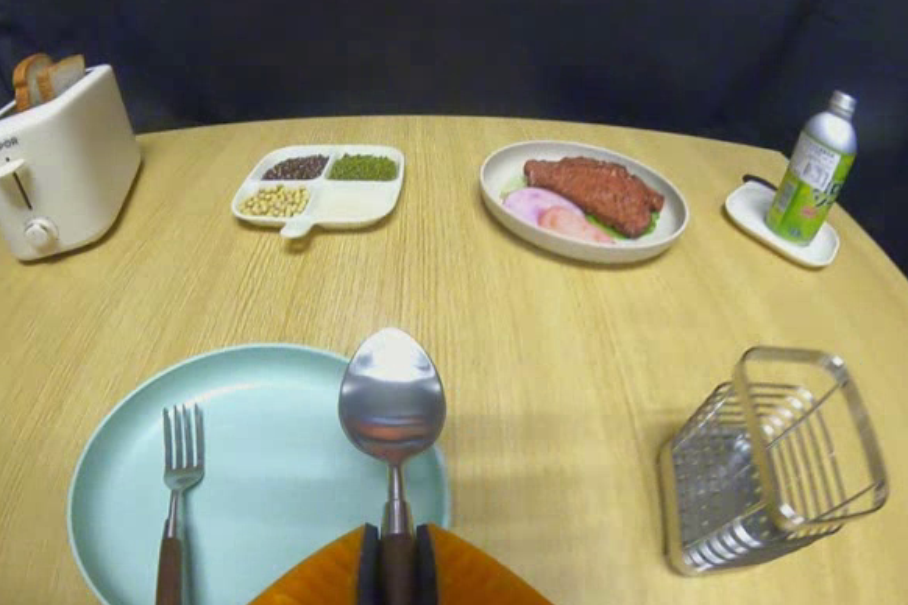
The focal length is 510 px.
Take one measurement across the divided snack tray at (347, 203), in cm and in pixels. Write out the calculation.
True size ≈ 16.3 cm
Opposite edges: (235, 194), (402, 184)
Size in pixels = √((402 - 235)² + (194 - 184)²) = 167 px
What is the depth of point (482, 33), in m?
0.591
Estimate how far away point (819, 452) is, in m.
0.202
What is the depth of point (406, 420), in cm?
16.5
